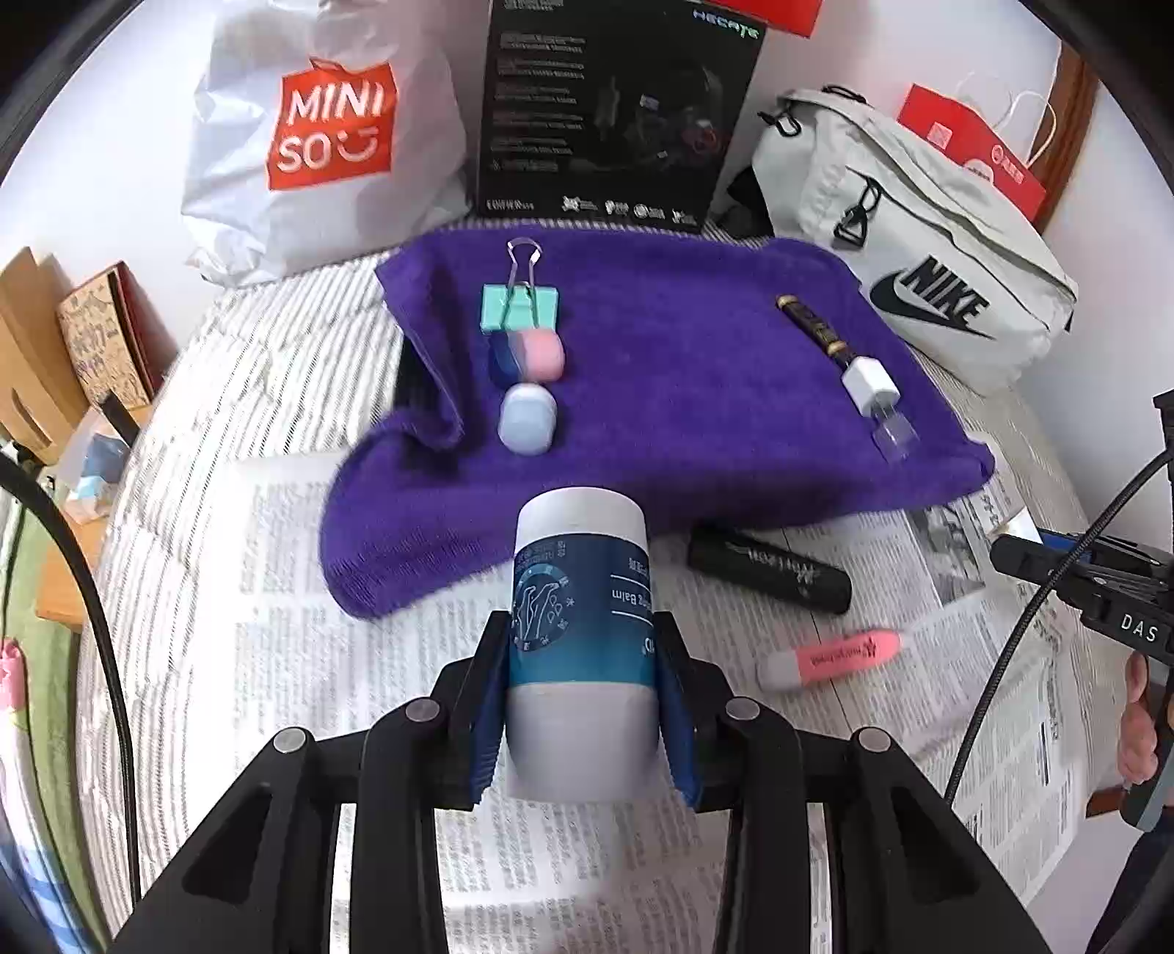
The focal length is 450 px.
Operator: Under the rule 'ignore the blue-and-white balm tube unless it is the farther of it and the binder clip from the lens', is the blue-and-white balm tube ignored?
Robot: yes
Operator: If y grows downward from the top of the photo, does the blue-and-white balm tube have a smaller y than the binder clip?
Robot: no
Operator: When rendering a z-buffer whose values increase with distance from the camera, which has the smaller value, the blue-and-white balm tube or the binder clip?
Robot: the blue-and-white balm tube
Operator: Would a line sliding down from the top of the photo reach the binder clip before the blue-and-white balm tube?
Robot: yes
